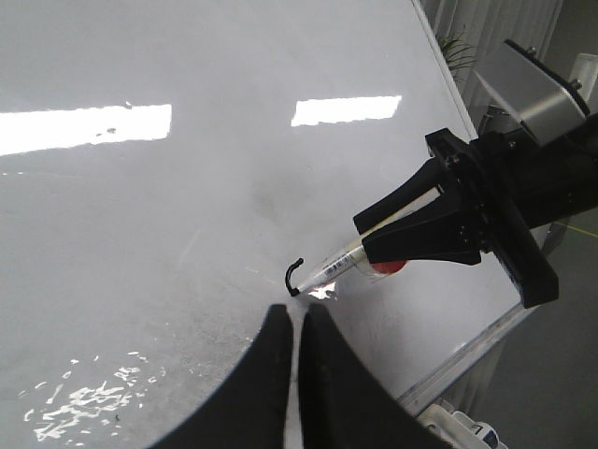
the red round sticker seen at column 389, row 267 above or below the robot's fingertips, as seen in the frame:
above
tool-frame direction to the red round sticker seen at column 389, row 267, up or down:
down
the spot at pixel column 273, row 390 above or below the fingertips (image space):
below
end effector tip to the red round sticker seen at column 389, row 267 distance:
212 millimetres
